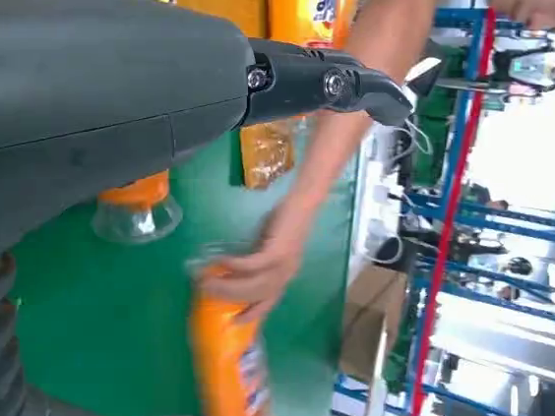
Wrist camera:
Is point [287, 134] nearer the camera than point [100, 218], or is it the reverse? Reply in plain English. Closer: point [100, 218]
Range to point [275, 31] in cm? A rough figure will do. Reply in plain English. Roughly 45 centimeters.
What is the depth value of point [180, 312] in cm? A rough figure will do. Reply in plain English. Point [180, 312] sits about 45 centimeters away.
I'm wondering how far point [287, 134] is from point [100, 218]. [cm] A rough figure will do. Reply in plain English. It comes to 30 centimeters.
